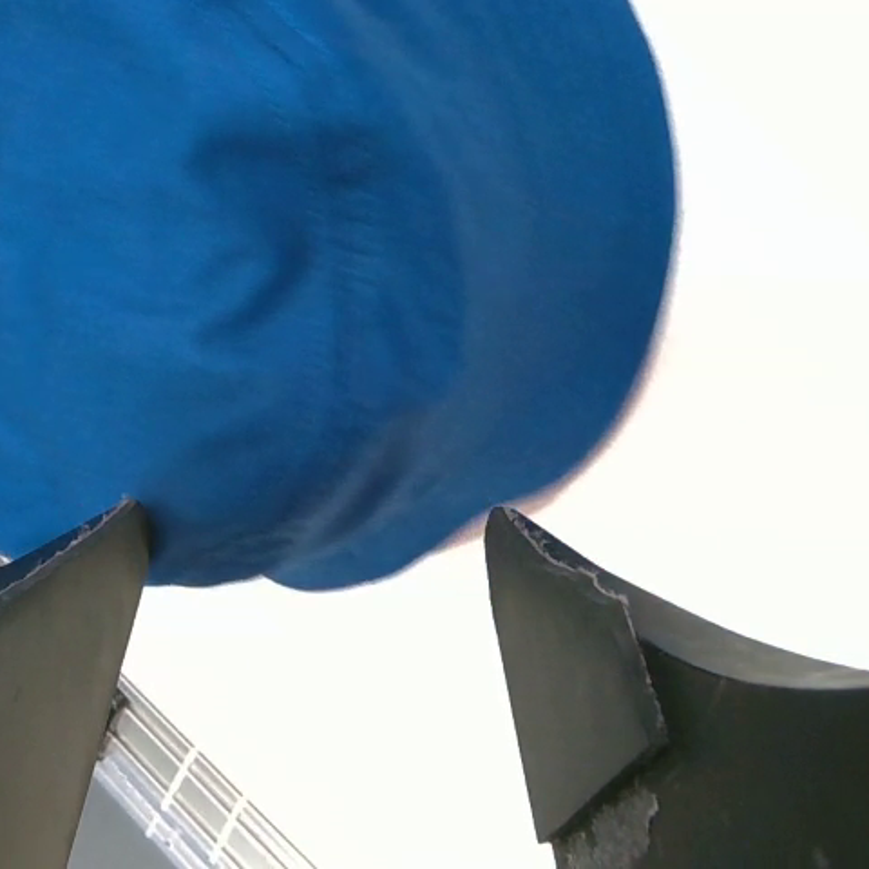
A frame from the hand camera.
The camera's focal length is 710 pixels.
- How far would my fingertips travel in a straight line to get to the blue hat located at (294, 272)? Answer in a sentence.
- The gap is 2.0 inches.
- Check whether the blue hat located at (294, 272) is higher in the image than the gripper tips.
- Yes.
